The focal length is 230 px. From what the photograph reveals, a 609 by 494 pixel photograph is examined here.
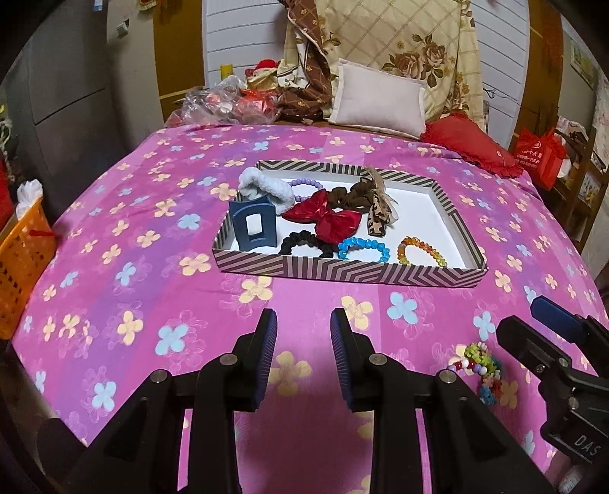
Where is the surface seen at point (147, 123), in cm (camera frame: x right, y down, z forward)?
(-104.6, -88.0, 111.5)

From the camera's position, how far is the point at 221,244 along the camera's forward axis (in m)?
0.256

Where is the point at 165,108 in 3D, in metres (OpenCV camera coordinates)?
(-0.842, -0.889, 1.020)

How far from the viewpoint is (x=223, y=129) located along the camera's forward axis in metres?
0.673

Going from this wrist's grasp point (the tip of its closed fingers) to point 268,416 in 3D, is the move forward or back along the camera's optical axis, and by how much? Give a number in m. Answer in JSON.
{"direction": "forward", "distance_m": 0.028}

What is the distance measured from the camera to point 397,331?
8.43 inches

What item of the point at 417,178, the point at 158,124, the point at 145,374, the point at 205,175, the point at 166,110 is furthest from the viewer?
the point at 158,124

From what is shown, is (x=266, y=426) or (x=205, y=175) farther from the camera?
(x=205, y=175)

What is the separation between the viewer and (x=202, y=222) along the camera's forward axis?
325 millimetres

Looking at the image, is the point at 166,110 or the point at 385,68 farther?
the point at 166,110

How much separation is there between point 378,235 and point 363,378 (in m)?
0.258

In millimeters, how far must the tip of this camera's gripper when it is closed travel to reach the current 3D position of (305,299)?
111

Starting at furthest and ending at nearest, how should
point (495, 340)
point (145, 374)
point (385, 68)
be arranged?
point (385, 68), point (495, 340), point (145, 374)

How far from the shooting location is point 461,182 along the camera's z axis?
46.8 centimetres

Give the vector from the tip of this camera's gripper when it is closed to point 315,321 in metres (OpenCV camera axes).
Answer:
(0.011, 0.030, 0.093)

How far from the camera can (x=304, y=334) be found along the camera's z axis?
214 millimetres

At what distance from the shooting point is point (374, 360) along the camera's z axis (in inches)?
3.00

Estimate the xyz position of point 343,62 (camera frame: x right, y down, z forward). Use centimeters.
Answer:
(17.6, -88.0, 78.4)

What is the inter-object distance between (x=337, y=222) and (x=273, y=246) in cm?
8.6

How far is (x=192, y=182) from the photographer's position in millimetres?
412

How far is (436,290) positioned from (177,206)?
413mm

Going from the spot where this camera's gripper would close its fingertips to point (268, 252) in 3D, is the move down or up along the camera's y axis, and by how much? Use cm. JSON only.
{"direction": "up", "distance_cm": 3.8}

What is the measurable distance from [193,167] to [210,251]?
0.978 ft

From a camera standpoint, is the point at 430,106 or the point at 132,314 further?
the point at 430,106

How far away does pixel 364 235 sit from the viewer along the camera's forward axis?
1.019ft

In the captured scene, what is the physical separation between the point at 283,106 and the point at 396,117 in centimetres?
45.7

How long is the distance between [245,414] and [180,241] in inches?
9.45
